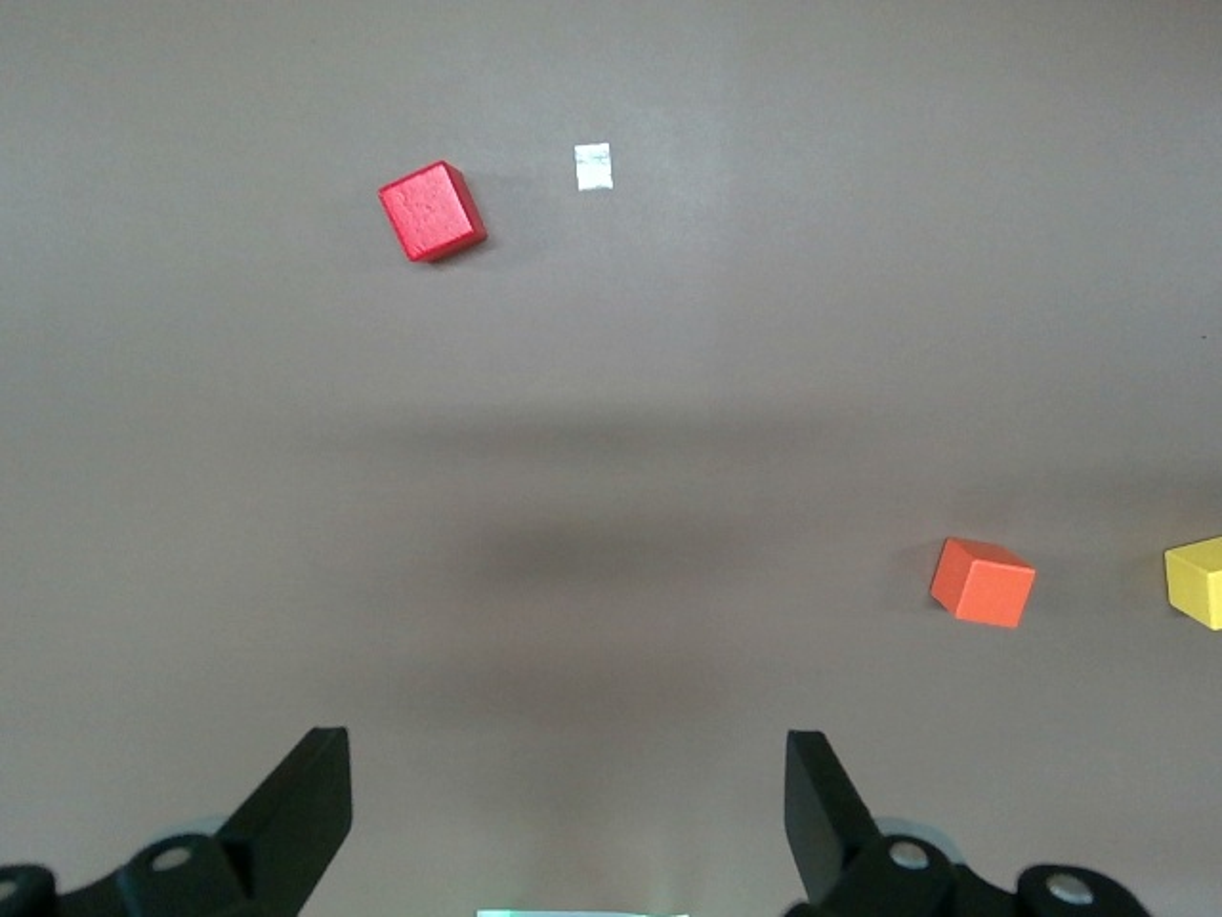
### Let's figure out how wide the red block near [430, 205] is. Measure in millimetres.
~54 millimetres

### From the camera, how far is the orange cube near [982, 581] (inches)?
~21.4 inches

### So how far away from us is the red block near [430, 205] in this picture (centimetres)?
~47.8 centimetres

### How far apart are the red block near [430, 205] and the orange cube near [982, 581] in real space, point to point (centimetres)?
~47.1 centimetres

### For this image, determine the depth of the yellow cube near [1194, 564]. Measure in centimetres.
~57.0 centimetres

